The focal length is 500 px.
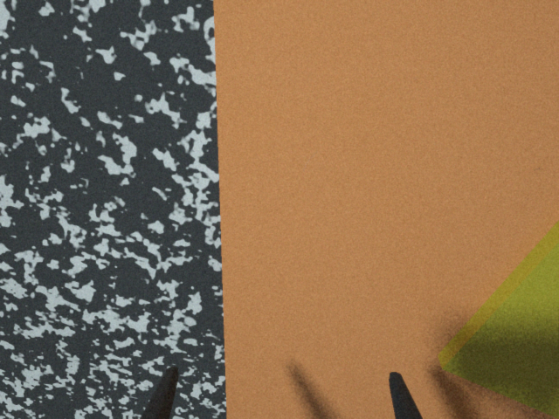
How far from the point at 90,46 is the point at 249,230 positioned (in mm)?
82

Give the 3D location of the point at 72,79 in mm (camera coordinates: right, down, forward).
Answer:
(-69, -43, 167)

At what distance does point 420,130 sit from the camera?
0.17 meters

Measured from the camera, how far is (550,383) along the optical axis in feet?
0.67

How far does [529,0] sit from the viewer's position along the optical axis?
145mm

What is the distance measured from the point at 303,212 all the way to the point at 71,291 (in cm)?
10.5

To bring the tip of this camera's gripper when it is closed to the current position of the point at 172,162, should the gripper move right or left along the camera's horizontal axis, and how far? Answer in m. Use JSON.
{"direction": "left", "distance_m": 0.039}

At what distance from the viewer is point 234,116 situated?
6.56 inches

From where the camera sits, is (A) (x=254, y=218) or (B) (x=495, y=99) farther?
(A) (x=254, y=218)

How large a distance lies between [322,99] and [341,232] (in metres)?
0.05

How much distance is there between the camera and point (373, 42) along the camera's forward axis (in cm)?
15.3

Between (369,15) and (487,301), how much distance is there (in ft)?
0.39

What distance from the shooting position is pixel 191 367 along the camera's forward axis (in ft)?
0.74

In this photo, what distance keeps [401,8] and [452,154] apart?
0.167 ft

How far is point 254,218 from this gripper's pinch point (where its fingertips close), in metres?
0.07

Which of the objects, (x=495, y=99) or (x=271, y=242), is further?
(x=271, y=242)

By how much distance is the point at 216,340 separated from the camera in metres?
0.22

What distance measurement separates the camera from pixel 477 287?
0.19m

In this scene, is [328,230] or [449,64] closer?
[449,64]

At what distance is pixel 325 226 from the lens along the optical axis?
18.5cm

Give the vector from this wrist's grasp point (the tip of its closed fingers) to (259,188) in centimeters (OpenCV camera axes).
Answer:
(-0.8, -5.1, 4.7)

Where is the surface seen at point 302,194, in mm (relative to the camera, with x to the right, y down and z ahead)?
(8, -5, 179)

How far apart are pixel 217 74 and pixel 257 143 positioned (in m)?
0.03

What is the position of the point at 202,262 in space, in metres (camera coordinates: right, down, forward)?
(-0.031, 0.021, 0.199)
